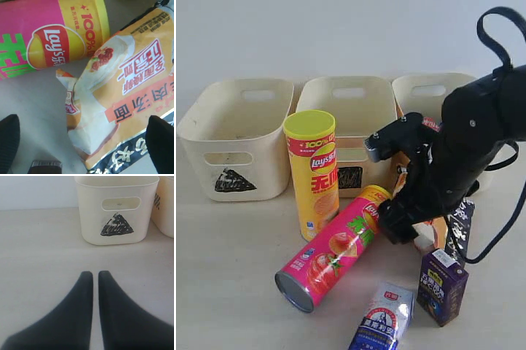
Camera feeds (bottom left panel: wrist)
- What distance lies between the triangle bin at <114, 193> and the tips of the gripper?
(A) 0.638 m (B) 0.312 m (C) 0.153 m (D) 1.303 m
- B
